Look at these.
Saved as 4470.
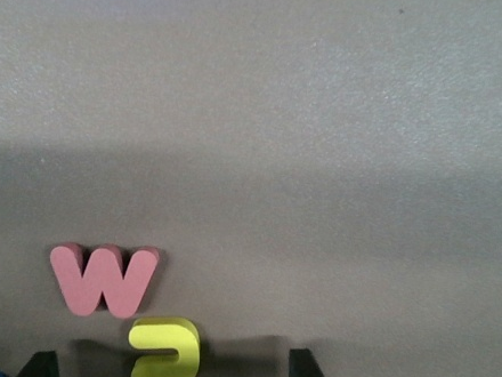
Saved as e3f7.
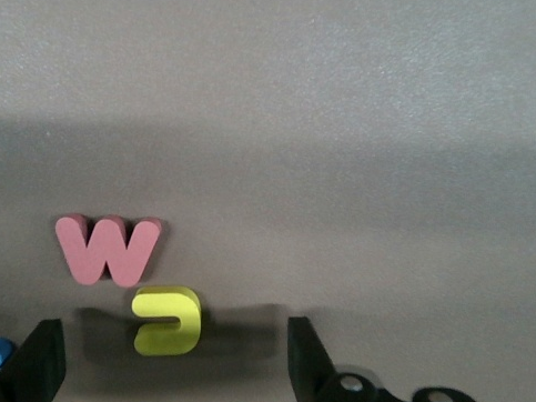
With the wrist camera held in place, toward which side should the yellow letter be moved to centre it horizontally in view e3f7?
right
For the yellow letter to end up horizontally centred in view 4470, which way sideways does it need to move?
right
